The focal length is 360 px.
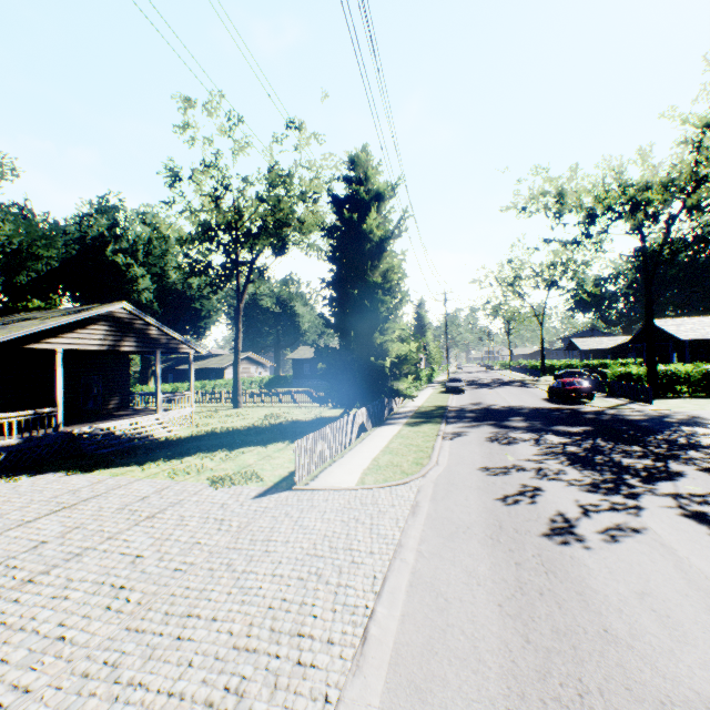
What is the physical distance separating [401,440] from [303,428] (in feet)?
20.9

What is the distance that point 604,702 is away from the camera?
3.49 metres

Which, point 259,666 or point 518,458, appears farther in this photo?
point 518,458

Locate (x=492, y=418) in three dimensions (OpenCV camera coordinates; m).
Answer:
(7.75, 3.61, 20.09)

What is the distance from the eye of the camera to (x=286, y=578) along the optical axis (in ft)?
18.4

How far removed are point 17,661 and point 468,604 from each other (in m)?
5.69

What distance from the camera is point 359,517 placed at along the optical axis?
25.6 ft

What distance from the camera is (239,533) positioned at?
24.1ft

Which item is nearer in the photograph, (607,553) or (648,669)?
(648,669)

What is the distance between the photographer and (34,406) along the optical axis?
18.0 m

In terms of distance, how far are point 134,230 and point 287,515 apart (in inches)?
2014

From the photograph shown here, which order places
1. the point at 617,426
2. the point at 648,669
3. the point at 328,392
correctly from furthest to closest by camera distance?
the point at 328,392
the point at 617,426
the point at 648,669

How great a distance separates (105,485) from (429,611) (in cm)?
1047

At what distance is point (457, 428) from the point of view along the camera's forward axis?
1764cm

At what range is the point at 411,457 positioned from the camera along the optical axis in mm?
12266

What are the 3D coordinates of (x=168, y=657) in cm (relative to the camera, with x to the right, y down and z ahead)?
(-221, 357, 420)

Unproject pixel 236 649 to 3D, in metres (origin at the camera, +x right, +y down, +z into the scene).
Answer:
(-1.41, 3.51, 4.23)

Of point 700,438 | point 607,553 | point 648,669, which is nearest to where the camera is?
point 648,669

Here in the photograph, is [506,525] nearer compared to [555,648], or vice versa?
[555,648]

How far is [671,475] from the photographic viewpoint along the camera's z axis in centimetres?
987

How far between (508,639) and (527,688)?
25.4 inches

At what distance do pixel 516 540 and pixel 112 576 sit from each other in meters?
7.12

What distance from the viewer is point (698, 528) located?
684cm
